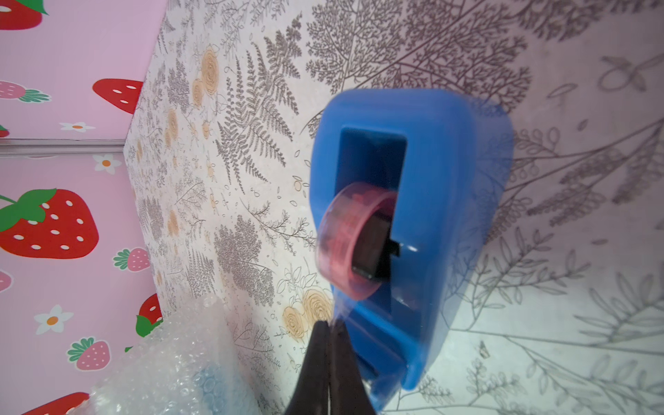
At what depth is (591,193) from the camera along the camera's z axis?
7.4cm

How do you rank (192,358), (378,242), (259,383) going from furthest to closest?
(259,383), (192,358), (378,242)

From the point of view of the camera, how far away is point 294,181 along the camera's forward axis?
17.4cm

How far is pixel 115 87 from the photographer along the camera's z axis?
47.2cm

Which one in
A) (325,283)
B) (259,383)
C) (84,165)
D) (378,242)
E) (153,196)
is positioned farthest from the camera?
(84,165)

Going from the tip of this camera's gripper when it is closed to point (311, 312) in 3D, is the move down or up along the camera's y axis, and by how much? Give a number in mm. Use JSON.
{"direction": "down", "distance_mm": 30}

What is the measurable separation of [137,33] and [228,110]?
0.955 feet

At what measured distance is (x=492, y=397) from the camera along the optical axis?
104mm

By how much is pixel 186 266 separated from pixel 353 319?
40.9cm

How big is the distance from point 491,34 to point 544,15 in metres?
0.01

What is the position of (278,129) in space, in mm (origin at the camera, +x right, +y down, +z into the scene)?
(-38, -53, 176)

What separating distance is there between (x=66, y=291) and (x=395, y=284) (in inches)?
35.78

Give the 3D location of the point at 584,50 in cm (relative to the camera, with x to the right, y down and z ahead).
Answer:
(7.7, -4.3, 7.0)

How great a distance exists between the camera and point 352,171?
8.3 centimetres

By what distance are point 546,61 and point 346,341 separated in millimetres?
109

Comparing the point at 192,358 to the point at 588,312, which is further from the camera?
the point at 192,358

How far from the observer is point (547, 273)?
0.08 meters

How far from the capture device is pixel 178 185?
0.37 m

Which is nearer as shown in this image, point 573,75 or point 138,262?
point 573,75

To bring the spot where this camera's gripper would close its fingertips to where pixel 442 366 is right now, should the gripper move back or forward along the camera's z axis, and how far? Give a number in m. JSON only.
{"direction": "forward", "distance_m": 0.022}

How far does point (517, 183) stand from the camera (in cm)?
8.6

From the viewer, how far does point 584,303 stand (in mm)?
79

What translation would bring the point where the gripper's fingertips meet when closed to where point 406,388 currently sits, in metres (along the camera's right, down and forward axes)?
(0.035, 0.027, 0.009)

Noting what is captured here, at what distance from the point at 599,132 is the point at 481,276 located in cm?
5.9

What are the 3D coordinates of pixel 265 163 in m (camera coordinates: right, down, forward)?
(-0.052, -0.032, 0.194)

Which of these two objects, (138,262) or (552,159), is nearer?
(552,159)

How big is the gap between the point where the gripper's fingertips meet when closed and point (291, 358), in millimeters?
152
